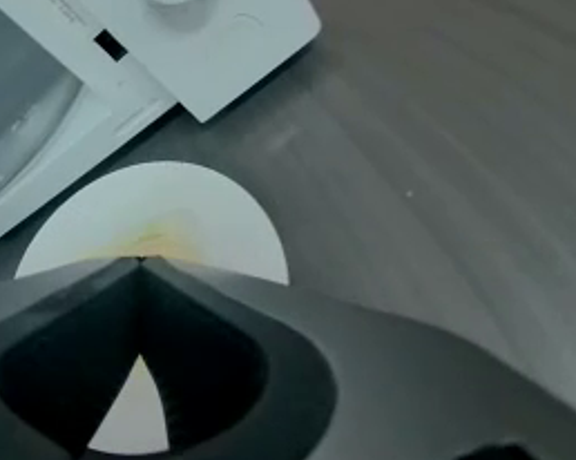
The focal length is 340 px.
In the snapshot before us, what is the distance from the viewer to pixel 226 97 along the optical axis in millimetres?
203

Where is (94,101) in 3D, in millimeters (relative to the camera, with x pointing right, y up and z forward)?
(-149, 96, 224)

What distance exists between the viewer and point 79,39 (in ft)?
0.51

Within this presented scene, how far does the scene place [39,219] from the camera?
0.887 feet

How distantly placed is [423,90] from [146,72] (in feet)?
0.55

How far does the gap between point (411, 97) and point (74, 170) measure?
0.832 feet

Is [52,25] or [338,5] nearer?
[52,25]

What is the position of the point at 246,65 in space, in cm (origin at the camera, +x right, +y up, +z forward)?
(-2.0, 9.7, 19.0)

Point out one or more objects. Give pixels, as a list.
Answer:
- plate [170, 206]

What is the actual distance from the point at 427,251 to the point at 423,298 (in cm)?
1.9

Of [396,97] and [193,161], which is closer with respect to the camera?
[396,97]

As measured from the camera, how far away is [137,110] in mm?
215

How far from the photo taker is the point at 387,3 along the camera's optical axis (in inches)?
8.12

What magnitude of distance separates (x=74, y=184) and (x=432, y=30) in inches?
11.62

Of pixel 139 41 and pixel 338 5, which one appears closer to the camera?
pixel 139 41

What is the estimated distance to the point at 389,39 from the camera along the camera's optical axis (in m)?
0.20

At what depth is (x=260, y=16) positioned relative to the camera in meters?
0.17

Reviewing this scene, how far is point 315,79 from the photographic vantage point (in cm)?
21.0
